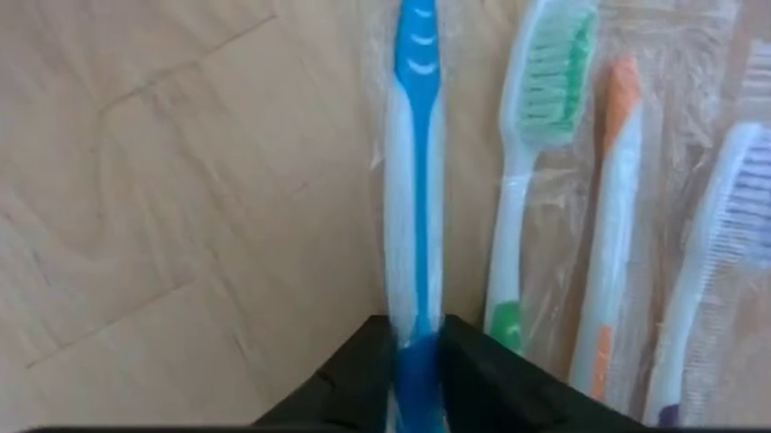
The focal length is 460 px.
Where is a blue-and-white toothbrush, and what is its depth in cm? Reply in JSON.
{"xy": [415, 114], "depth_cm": 9.2}
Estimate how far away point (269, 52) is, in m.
0.096
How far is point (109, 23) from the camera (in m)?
0.096
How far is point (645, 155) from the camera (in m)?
0.090
